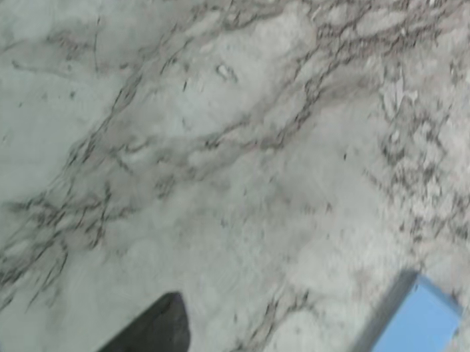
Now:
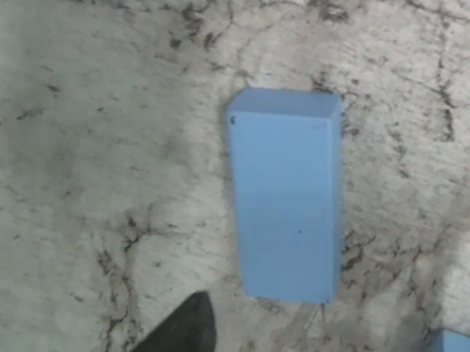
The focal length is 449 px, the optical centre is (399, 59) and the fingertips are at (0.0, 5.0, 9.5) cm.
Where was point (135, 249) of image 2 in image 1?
[294, 313]
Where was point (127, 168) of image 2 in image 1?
[329, 267]
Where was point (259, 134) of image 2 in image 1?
[415, 305]
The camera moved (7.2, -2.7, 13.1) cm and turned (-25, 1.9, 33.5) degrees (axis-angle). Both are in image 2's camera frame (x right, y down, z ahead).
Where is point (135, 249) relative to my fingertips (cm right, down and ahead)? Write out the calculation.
Same point in image 1: (294, 313)
Lens distortion: small
With the camera's turn undone = (294, 313) rotated by (25, -1.9, -33.5) degrees = (380, 120)
Shift in x = 380 − 135 = 245 px
Pixels from centre = 380 − 399 = -19 px
Depth = (focal length × move right − pixels from centre × move ahead) ÷ shift = (449 × 7.2 − (-19) × 13.1) ÷ 245 = (3232.8 − (-248.9)) ÷ 245 = 3481.7 ÷ 245 = 14.2 cm
Right of the camera ≈ -8.4 cm
Down from the camera ≈ 5.6 cm
Offset = (right, down, depth) − fingertips = (-8.4, 5.6, 14.2) − (0.0, 5.0, 9.5) = (-8.4, 0.6, 4.7) cm
If I closed now, would that point be between the fingertips? no
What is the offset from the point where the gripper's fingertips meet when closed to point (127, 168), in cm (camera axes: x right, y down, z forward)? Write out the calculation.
Same point in image 1: (329, 267)
Lens distortion: small
With the camera's turn undone = (329, 267) rotated by (25, -1.9, -33.5) degrees = (383, 75)
Shift in x = 383 − 127 = 256 px
Pixels from centre = 383 − 399 = -16 px
Depth = (focal length × move right − pixels from centre × move ahead) ÷ shift = (449 × 7.2 − (-16) × 13.1) ÷ 256 = (3232.8 − (-209.6)) ÷ 256 = 3442.4 ÷ 256 = 13.4 cm
Right of the camera ≈ -8.2 cm
Down from the camera ≈ 3.1 cm
Offset = (right, down, depth) − fingertips = (-8.2, 3.1, 13.4) − (0.0, 5.0, 9.5) = (-8.2, -1.9, 3.9) cm
If I closed now, would that point be between the fingertips? no
